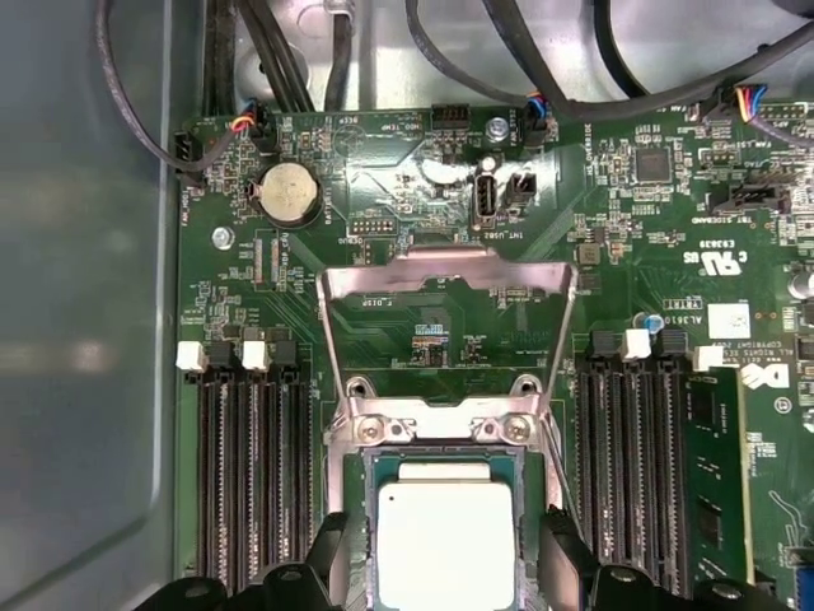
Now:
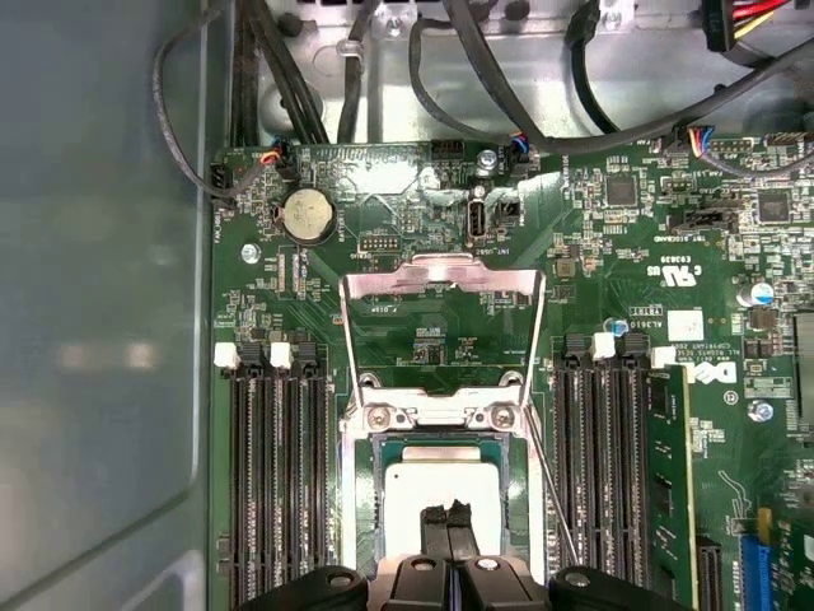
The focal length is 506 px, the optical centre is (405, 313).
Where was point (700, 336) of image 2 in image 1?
[746, 333]
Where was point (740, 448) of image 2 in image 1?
[796, 465]
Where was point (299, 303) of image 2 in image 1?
[279, 295]
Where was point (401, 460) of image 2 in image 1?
[397, 479]
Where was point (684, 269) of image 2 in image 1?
[727, 255]
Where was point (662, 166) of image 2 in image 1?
[700, 136]
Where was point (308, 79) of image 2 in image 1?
[291, 41]
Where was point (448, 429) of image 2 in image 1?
[452, 443]
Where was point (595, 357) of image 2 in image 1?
[627, 357]
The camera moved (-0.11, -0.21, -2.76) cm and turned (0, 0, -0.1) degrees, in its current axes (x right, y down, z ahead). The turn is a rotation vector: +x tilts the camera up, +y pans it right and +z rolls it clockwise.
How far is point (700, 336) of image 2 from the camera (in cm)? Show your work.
Same point in image 1: (746, 333)
Lens distortion: small
Without the rotation = (746, 333) rotated by (0, 0, 0.1) degrees = (746, 334)
Parallax in x = 746 - 700 = 46 px
Pixels from centre = 746 - 405 = 341 px
Depth = (focal length * move right - pixels from centre * move ahead) / parallax = (506 * (-0.11) - 341 * (-2.76)) / 46 = (-55.66 - (-941.16)) / 46 = 885.5 / 46 = 19.2 cm
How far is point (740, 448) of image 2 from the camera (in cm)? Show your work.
Same point in image 1: (796, 465)
Lens distortion: small
Without the rotation = (796, 465) rotated by (0, 0, 0.1) degrees = (796, 466)
Parallax in x = 796 - 740 = 56 px
Pixels from centre = 796 - 405 = 391 px
Depth = (focal length * move right - pixels from centre * move ahead) / parallax = (506 * (-0.11) - 391 * (-2.76)) / 56 = (-55.66 - (-1079.16)) / 56 = 1023.5 / 56 = 18.3 cm
